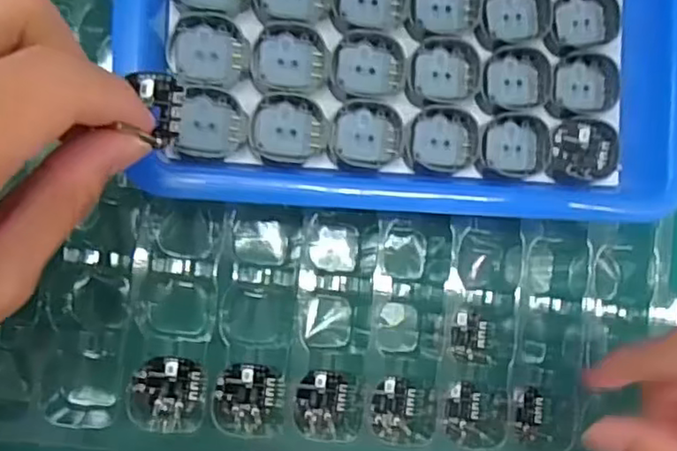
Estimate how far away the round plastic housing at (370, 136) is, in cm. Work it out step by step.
Edge pixels: (329, 136), (402, 136)
Real size ≈ 2.8 cm
Size in the image = 402 - 329 = 73 px
Focal length ≈ 630 px
Distance from the camera = focal length × real size / size in the image = 630 × 2.8 / 73 = 24.2 cm
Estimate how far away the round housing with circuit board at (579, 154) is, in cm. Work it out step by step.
Edge pixels: (550, 150), (619, 150)
Real size ≈ 2.8 cm
Size in the image = 619 - 550 = 69 px
Distance from the camera = focal length × real size / size in the image = 630 × 2.8 / 69 = 25.6 cm
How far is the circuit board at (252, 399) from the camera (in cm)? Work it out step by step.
Edge pixels: (248, 363), (248, 436)
Real size ≈ 3.1 cm
Size in the image = 436 - 363 = 73 px
Distance from the camera = focal length × real size / size in the image = 630 × 3.1 / 73 = 26.8 cm
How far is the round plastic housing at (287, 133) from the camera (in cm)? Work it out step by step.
Edge pixels: (250, 129), (325, 129)
Real size ≈ 2.8 cm
Size in the image = 325 - 250 = 75 px
Distance from the camera = focal length × real size / size in the image = 630 × 2.8 / 75 = 23.5 cm
